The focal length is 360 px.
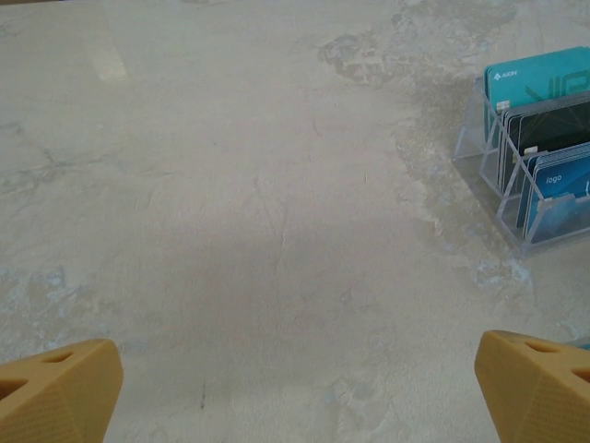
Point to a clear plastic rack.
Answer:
(479, 137)

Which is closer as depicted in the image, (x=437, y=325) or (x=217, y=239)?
(x=437, y=325)

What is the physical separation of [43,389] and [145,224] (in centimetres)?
20.8

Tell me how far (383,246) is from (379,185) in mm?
53

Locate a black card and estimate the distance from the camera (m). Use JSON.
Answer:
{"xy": [553, 129], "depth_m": 0.247}

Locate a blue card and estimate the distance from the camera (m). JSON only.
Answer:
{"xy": [562, 180], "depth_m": 0.237}

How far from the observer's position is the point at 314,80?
0.35 metres

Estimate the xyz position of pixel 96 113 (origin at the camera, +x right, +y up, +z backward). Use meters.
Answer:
(-0.177, 0.096, -0.323)

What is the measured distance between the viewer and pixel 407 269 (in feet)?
0.82

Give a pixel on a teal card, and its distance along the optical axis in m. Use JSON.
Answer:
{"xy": [539, 78], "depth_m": 0.259}

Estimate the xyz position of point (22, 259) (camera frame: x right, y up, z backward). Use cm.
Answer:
(-18.9, -2.9, -25.0)

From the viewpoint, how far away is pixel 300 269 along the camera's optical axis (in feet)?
0.82

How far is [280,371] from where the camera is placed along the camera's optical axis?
0.22m

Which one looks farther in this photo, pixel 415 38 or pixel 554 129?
pixel 415 38

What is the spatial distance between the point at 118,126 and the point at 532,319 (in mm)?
353

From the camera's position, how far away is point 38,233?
0.855 feet

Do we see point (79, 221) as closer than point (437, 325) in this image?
No

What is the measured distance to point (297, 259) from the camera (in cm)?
25.3

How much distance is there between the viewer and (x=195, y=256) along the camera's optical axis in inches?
9.97

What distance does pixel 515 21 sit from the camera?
40.3 centimetres

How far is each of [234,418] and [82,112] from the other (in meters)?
0.29
